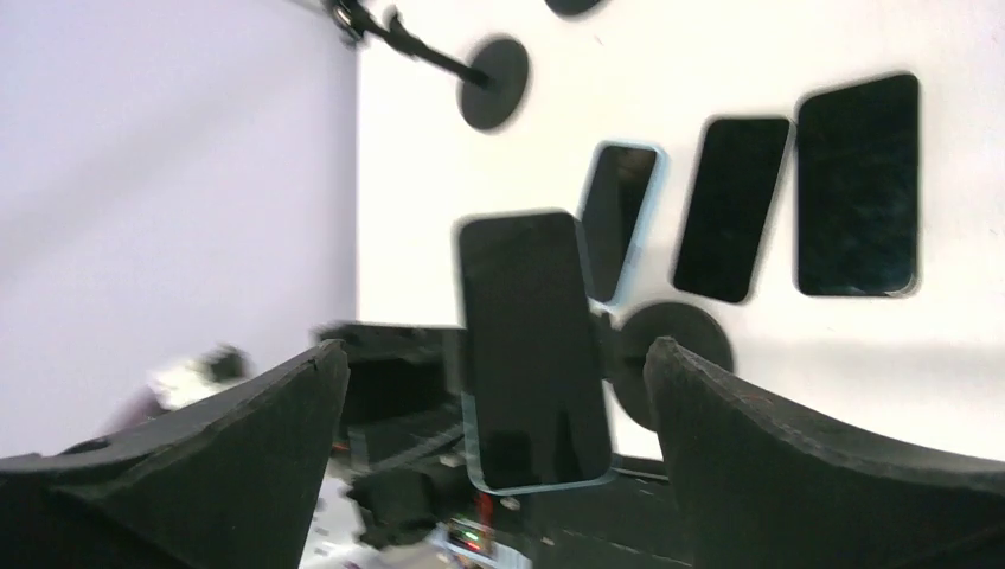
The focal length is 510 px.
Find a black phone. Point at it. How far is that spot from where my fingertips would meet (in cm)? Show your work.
Where the fingertips would meet: pixel (493, 340), depth ~ 14.9 cm
Black phone: pixel (744, 142), depth ~ 40.0 cm
Forward = object depth - fingertip depth = 40.0 - 14.9 = 25.1 cm
Right of the fingertips ~ 19.7 cm
Down from the fingertips ~ -12.5 cm
Straight-line distance = sqrt(forward**2 + right**2 + down**2) = sqrt(25.1**2 + 19.7**2 + (-12.5)**2) = 34.3 cm
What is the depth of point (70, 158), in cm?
65.0
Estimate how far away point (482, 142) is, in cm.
64.5
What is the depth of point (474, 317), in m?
0.272
